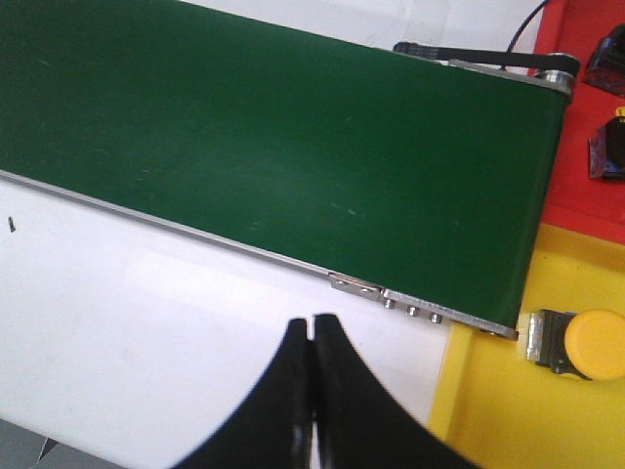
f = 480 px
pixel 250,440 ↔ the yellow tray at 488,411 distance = 299 mm.
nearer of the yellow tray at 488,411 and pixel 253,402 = Pixel 253,402.
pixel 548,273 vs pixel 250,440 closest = Pixel 250,440.
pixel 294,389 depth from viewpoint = 81 mm.
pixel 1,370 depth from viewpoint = 361 mm.
